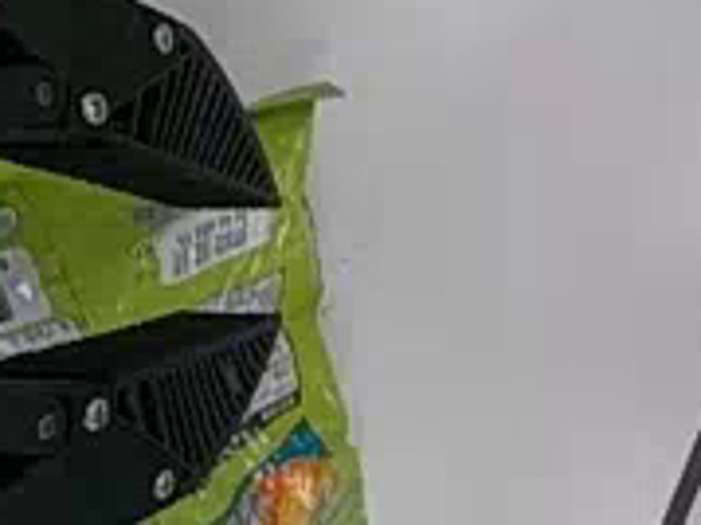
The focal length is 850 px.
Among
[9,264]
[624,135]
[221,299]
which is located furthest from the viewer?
[624,135]

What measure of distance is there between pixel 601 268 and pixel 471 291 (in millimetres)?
103

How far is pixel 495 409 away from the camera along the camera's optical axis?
47.3 cm

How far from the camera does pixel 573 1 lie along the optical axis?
16.39 inches

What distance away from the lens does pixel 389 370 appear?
1.372 ft

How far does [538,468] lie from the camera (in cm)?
51.5

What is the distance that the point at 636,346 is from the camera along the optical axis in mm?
539

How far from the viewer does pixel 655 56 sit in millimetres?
465

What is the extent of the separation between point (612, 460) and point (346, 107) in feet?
1.10

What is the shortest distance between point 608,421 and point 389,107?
287 millimetres

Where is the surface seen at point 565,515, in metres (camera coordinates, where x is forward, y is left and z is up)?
(0.548, -0.142, -0.168)

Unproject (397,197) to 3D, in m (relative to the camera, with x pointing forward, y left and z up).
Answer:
(0.391, -0.023, 0.029)

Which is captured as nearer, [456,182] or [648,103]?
[456,182]

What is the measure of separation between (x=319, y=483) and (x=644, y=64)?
288 millimetres

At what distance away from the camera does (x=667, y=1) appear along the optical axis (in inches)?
18.01

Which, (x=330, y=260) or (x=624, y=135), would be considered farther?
(x=624, y=135)

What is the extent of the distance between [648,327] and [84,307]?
0.36 meters

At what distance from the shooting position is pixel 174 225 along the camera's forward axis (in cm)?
33.1

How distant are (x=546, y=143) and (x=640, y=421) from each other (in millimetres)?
239

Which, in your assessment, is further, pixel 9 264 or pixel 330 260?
pixel 330 260

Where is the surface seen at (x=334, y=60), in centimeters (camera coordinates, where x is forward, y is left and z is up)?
(35.2, 0.5, 8.2)

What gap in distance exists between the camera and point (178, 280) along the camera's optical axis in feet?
1.10

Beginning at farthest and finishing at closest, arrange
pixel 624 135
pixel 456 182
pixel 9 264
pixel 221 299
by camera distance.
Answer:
pixel 624 135 → pixel 456 182 → pixel 221 299 → pixel 9 264
